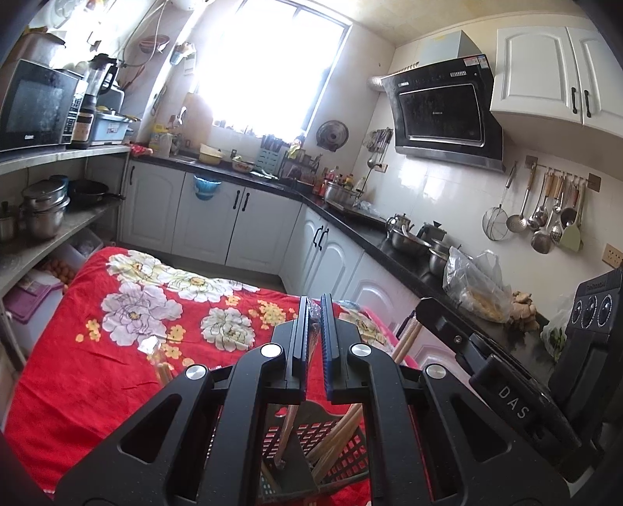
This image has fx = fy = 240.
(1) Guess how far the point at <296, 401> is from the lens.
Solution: About 67 mm from the camera.
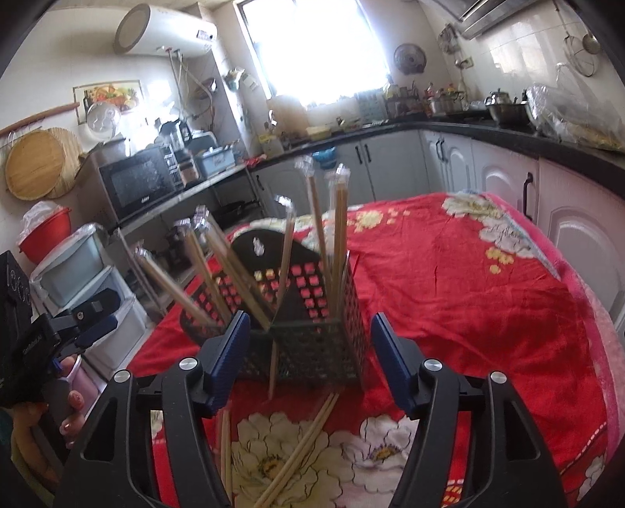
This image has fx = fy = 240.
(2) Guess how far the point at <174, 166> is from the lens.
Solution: About 1049 mm from the camera.
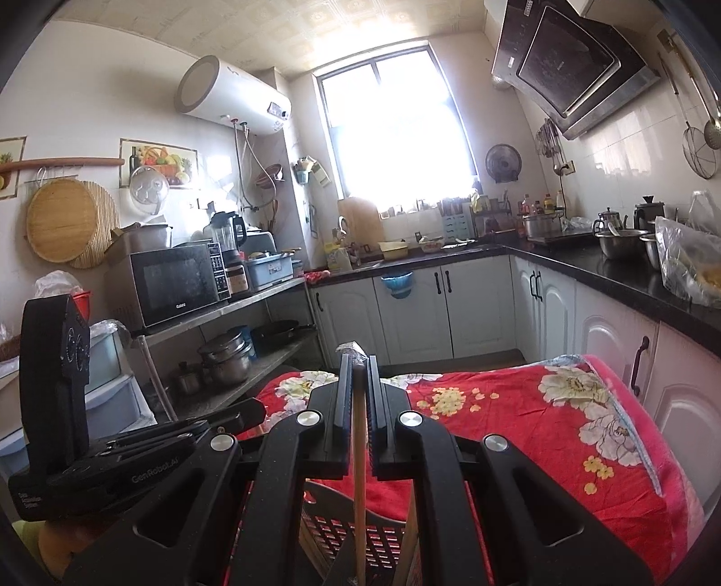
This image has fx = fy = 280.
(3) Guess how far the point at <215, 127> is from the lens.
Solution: About 1486 mm from the camera.
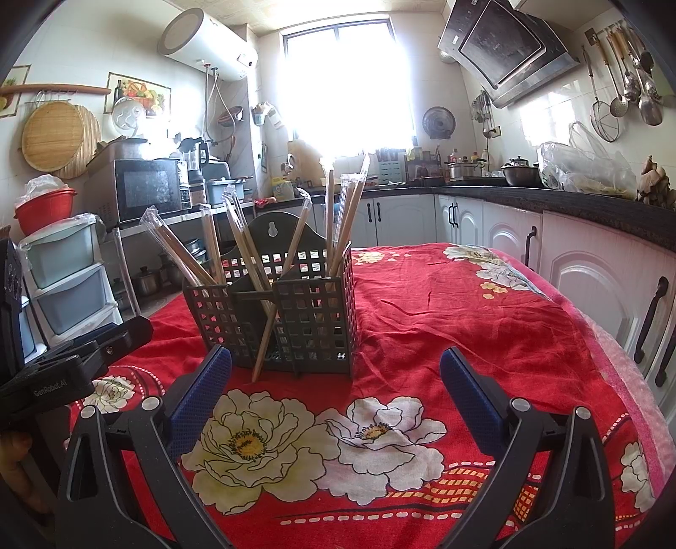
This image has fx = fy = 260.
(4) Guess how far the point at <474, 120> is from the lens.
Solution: About 1674 mm from the camera.
